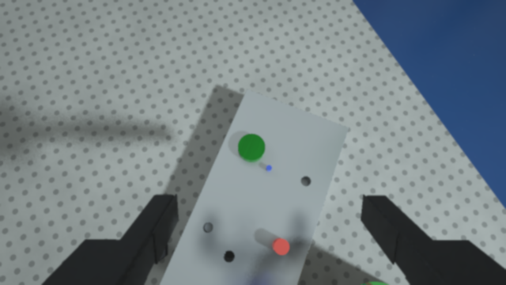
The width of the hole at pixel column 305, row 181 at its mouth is 9mm.
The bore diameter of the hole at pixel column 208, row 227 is 9mm.
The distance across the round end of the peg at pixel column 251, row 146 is 24mm.
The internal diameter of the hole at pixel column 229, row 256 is 9mm.
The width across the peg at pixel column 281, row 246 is 12mm.
